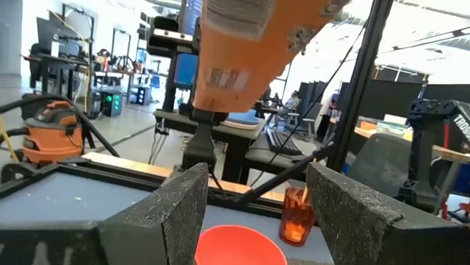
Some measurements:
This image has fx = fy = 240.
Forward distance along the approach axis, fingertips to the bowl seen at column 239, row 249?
24.6 centimetres
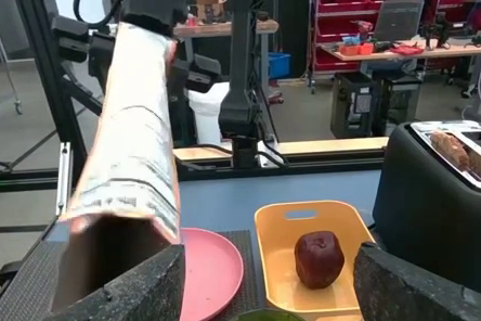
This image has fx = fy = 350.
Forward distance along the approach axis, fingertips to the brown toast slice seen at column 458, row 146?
29.2 centimetres
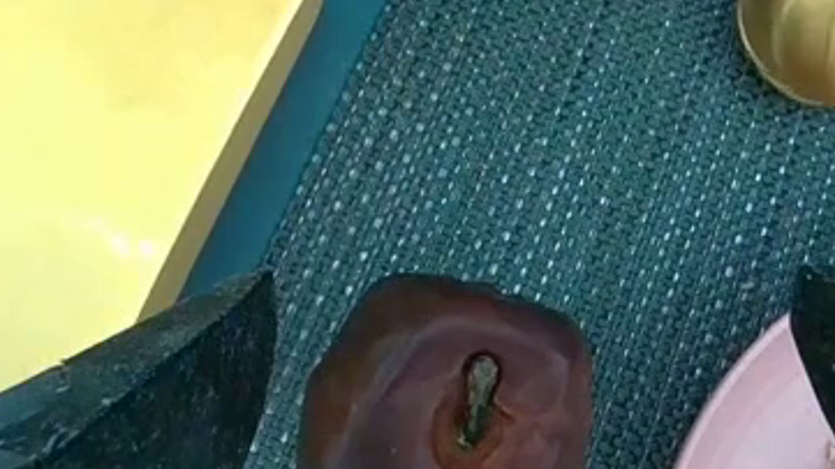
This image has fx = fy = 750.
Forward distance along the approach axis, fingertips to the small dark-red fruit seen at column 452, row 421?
1.9 centimetres
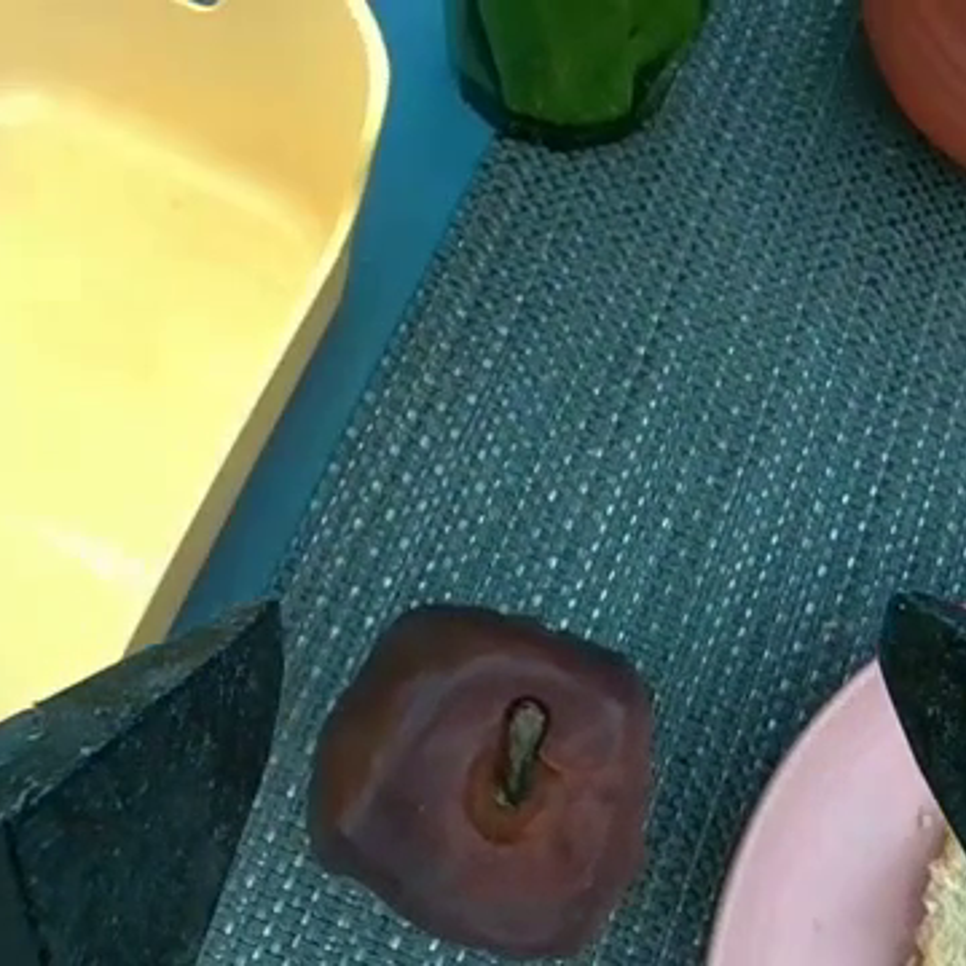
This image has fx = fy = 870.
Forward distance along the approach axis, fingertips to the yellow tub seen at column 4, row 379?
11.6 centimetres
